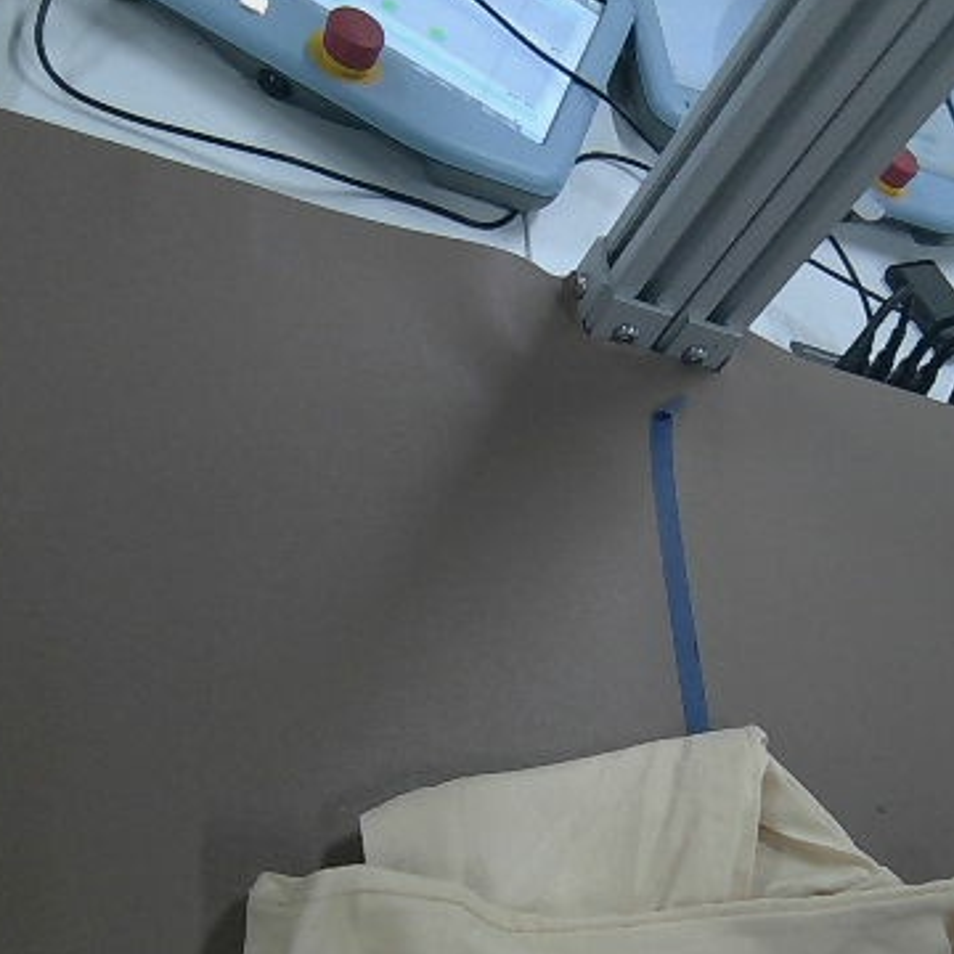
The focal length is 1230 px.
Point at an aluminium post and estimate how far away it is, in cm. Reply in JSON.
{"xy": [783, 147], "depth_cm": 41.1}
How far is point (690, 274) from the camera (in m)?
0.46
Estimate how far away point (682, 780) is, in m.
0.38
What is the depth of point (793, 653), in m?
0.46
